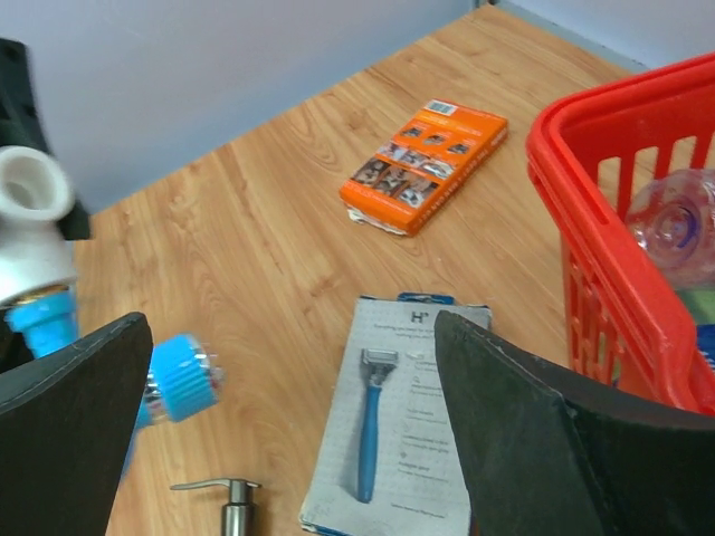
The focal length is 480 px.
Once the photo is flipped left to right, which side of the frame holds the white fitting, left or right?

right

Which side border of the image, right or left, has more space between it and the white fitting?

right

